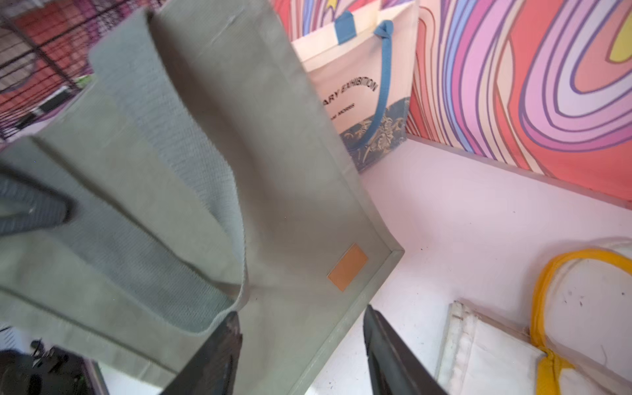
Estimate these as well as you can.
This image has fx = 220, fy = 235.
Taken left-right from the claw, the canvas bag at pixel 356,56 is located 7.0 centimetres right.
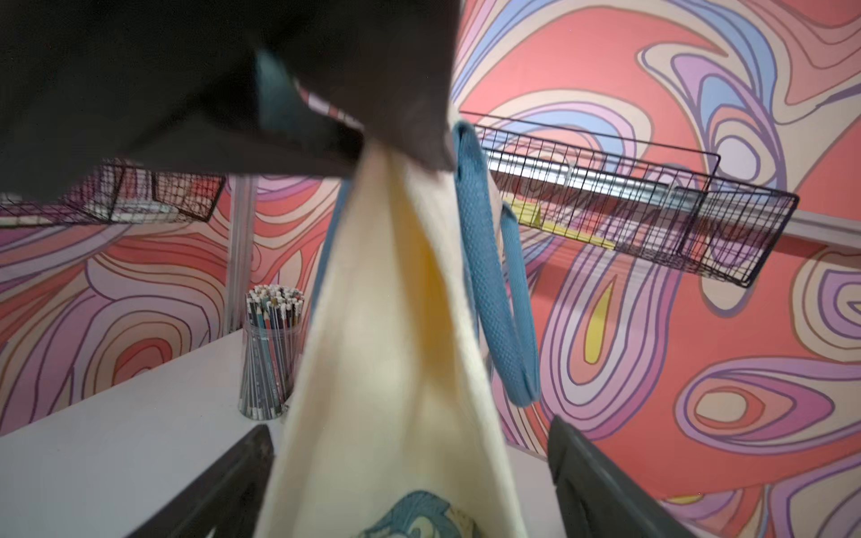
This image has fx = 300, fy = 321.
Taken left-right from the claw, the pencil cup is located 22.5 centimetres left.
